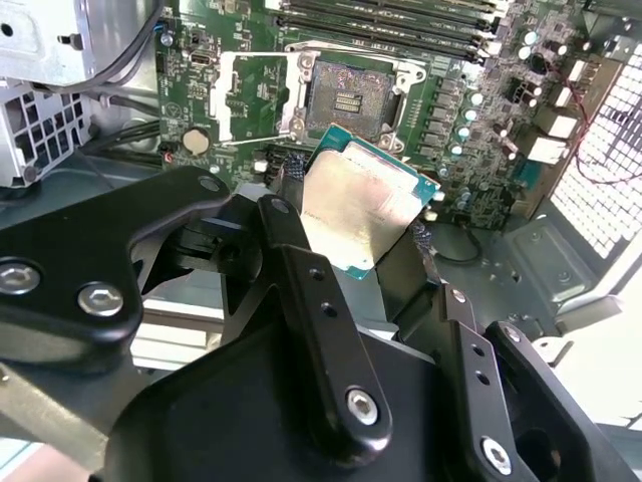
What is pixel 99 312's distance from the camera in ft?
0.203

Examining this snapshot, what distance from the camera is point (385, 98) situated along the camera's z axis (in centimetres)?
29.5

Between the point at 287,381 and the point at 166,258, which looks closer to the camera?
the point at 287,381

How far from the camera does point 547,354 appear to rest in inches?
9.36

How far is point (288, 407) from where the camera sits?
6.4cm

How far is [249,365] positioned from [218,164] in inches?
11.29

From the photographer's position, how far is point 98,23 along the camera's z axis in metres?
0.285

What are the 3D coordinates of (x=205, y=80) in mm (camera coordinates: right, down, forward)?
(-84, -117, 293)

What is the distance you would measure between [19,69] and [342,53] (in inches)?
7.62

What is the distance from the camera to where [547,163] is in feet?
1.005

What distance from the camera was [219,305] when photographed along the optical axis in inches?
8.77

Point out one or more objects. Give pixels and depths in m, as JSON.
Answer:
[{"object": "cpu cover", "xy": [253, 95], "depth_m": 0.299}]

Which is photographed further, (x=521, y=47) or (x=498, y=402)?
(x=521, y=47)

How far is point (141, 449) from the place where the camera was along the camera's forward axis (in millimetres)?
51

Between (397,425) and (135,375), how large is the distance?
0.045 metres

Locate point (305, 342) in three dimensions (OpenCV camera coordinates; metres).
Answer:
(-0.002, 0.018, 0.070)

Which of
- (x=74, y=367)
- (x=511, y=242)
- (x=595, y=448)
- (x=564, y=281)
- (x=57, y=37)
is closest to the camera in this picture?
(x=74, y=367)

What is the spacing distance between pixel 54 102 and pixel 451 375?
315mm
